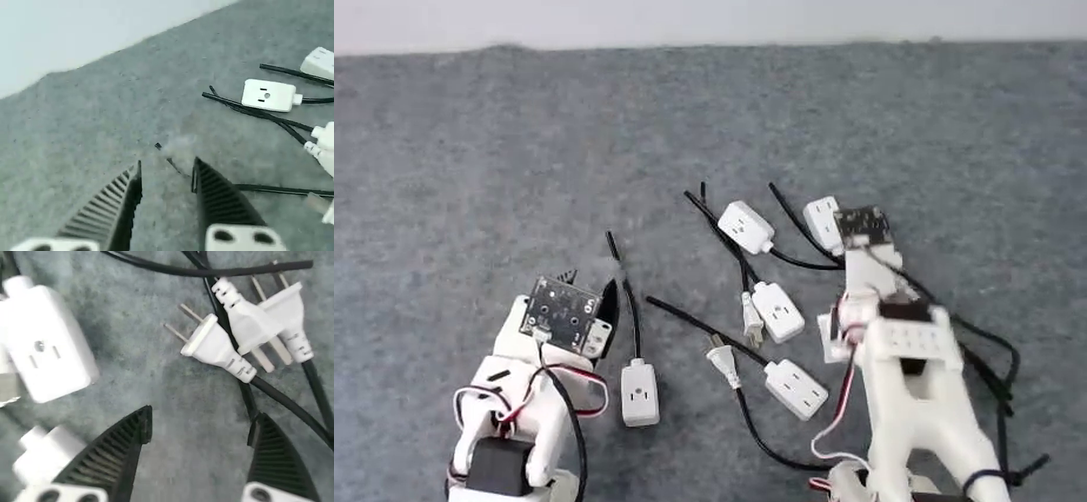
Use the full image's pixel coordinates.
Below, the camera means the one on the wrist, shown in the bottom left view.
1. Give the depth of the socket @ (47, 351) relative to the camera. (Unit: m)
0.11 m
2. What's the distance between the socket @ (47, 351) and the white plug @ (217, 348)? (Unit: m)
0.08 m
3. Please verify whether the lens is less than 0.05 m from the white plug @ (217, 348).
no
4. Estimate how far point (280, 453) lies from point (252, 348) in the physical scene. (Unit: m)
0.05 m
